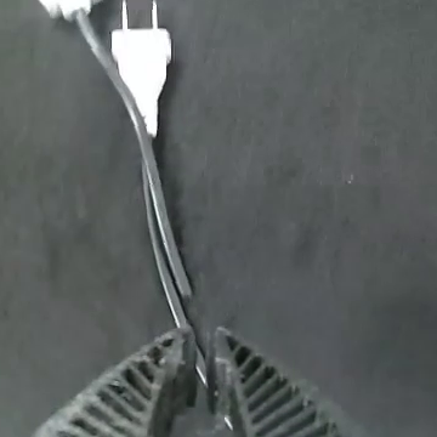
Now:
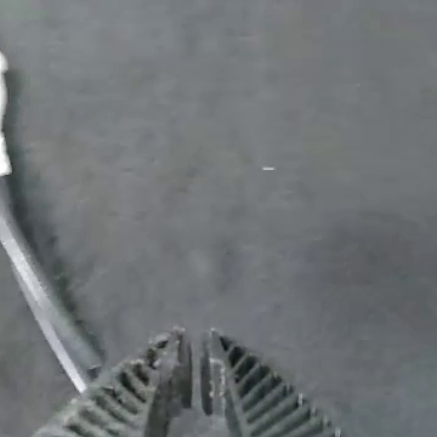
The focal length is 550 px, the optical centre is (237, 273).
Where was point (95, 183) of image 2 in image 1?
[212, 158]
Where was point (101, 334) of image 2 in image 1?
[191, 272]
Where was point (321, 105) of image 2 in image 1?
[395, 137]
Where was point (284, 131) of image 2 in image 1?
[364, 150]
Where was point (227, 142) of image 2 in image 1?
[319, 149]
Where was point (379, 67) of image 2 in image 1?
out of view
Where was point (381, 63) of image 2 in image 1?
out of view
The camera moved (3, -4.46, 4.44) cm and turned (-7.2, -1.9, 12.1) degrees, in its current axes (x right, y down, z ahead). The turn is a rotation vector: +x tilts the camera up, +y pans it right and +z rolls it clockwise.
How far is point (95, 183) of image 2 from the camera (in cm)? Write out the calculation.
In image 1: (212, 158)
Lens distortion: small
With the camera's turn undone = (212, 158) rotated by (7.2, 1.9, -12.1) degrees = (198, 91)
Disparity in x = 198 - 95 = 103 px
Pixels from centre = 198 - 237 = -39 px
Depth = (focal length * move right - pixels from centre * move ahead) / disparity = (550 * 3 - (-39) * 4.44) / 103 = (1650 - (-173.16)) / 103 = 1823.16 / 103 = 17.7 cm
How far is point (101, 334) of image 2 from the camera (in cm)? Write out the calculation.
In image 1: (191, 272)
Lens distortion: small
With the camera's turn undone = (191, 272) rotated by (7.2, 1.9, -12.1) degrees = (202, 211)
Disparity in y = 211 - 334 = -123 px
Pixels from centre = 211 - 273 = -62 px
Depth = (focal length * move down - pixels from centre * move ahead) / disparity = (550 * (-4.46) - (-62) * 4.44) / (-123) = (-2453 - (-275.28)) / (-123) = -2177.72 / (-123) = 17.7 cm
